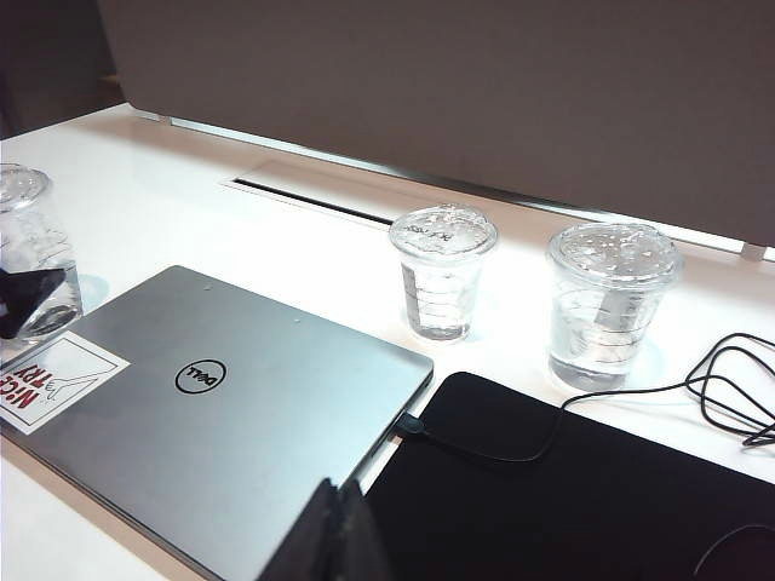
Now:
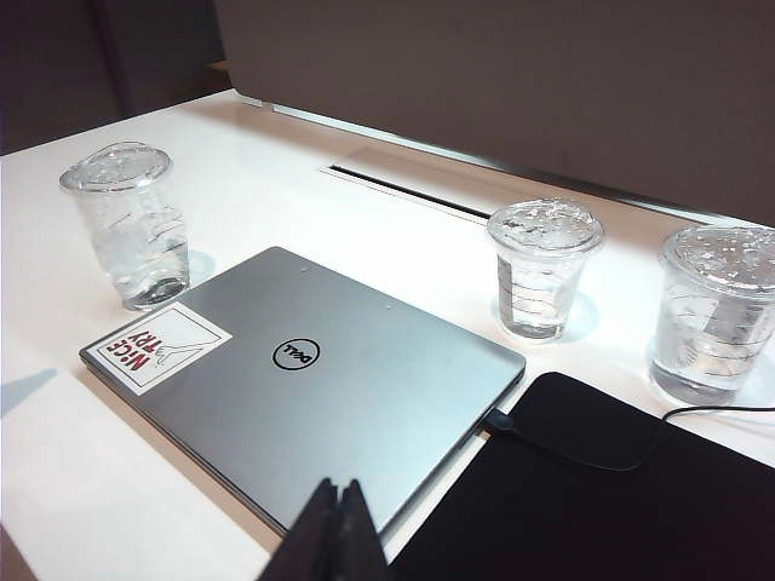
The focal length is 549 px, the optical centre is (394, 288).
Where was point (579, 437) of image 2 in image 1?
[486, 433]
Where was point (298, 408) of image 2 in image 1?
[204, 432]
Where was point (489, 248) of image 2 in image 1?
[393, 256]
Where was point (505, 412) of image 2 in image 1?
[415, 415]
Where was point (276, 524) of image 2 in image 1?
[184, 556]
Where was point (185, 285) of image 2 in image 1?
[78, 312]
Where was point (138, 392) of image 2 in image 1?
[27, 431]
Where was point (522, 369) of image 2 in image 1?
[430, 372]
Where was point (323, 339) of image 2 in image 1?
[229, 358]
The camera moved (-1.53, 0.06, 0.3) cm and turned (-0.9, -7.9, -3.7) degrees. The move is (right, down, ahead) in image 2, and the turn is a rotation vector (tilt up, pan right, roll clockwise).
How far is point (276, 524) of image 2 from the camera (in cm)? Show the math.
In image 1: (184, 556)
Lens distortion: small
Without the rotation = (184, 556) rotated by (0.9, 7.9, 3.7) degrees = (253, 523)
Shift in x = 253 − 276 = -23 px
Pixels from centre = 253 − 394 = -141 px
Depth = (focal length × move right − pixels from centre × move ahead) ÷ shift = (549 × (-1.53) − (-141) × 0.3) ÷ (-23) = (-839.97 − (-42.3)) ÷ (-23) = -797.67 ÷ (-23) = 34.7 cm
